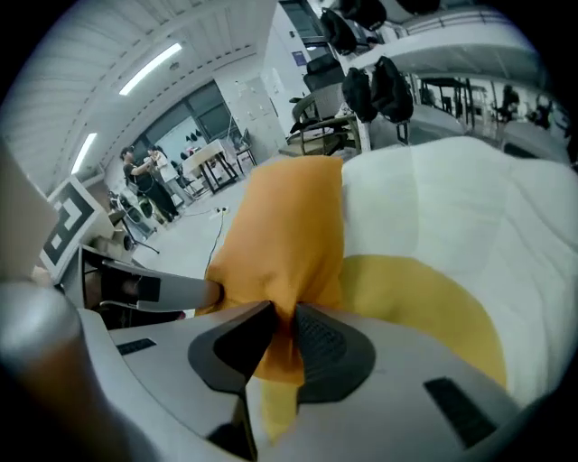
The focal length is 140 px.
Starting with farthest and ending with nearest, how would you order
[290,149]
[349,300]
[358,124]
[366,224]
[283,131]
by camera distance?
[283,131], [290,149], [358,124], [366,224], [349,300]

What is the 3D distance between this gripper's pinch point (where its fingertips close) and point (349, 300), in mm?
116

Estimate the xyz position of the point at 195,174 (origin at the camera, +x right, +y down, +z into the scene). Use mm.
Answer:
(-1475, -1019, 1872)

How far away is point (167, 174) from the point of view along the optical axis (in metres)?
2.072

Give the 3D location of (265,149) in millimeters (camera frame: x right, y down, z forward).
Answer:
(-472, -1982, 2749)

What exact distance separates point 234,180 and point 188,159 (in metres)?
0.857

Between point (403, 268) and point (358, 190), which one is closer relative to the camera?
point (403, 268)

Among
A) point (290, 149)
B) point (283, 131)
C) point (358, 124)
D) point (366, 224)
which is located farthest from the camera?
point (283, 131)

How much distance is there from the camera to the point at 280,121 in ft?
8.108

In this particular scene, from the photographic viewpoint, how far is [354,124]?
59.2 cm

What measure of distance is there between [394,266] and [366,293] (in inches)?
2.68

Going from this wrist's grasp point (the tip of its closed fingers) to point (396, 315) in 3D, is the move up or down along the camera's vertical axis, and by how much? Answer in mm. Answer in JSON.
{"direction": "down", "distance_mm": 49}

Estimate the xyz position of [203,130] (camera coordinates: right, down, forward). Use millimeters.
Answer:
(-2054, -2665, 2576)

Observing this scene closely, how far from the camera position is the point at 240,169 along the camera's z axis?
8.441ft

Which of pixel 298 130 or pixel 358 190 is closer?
pixel 358 190

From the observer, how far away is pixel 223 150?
169.6cm

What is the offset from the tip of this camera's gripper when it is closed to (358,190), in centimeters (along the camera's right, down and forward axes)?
(14.9, -14.4, 13.6)

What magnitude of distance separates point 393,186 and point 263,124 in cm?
329.7

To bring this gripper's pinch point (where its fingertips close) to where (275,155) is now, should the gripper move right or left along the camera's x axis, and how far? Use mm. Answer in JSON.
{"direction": "left", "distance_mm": 248}

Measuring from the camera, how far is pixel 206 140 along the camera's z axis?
107.86 inches

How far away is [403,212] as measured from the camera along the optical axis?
210 mm

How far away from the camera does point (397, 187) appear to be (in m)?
0.218

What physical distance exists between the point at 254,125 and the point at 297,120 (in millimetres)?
2341

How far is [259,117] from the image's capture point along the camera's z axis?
234.1 centimetres

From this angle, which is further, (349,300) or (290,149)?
(290,149)

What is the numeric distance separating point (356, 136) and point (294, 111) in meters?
0.527

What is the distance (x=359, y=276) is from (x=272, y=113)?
351.7cm
